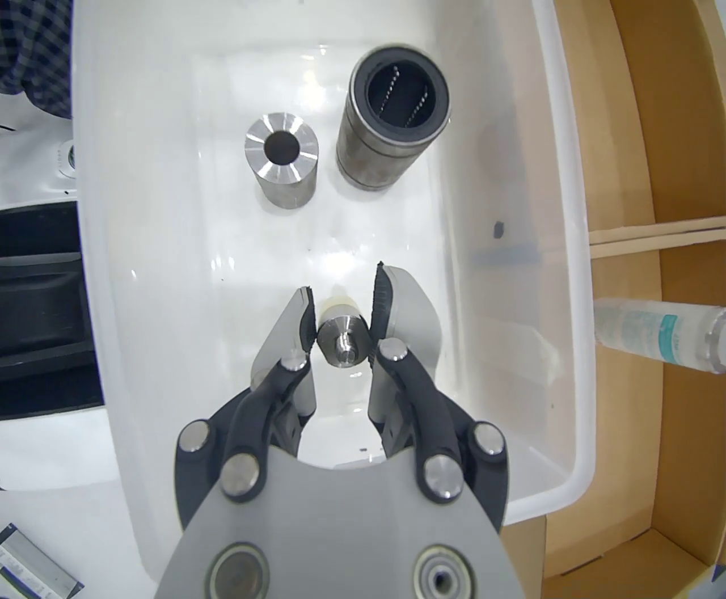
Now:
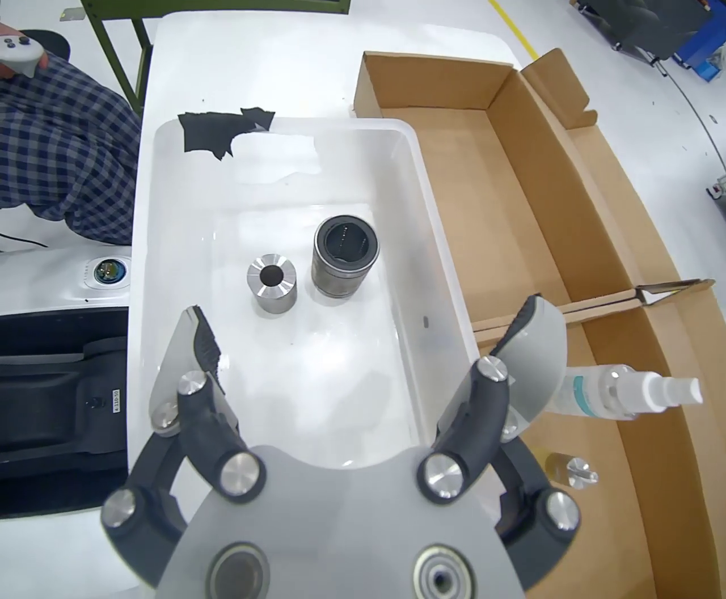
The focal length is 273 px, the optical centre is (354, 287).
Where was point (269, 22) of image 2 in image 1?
out of view
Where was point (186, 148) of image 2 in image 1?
out of view
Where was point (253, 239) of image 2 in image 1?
[251, 93]
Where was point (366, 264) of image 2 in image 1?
[428, 134]
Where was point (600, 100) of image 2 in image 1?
out of view
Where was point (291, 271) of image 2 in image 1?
[311, 142]
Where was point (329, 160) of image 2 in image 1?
out of view
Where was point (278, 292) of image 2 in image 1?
[291, 176]
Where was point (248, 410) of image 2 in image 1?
[259, 327]
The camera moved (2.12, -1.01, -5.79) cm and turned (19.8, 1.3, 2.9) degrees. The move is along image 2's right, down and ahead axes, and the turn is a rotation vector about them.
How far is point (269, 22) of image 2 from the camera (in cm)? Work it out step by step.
Same point in image 1: out of view, so can't triangulate
Depth by eye ≈ 38.7 cm
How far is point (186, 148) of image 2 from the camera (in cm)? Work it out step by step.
Same point in image 1: out of view, so can't triangulate
Depth by eye ≈ 20.3 cm
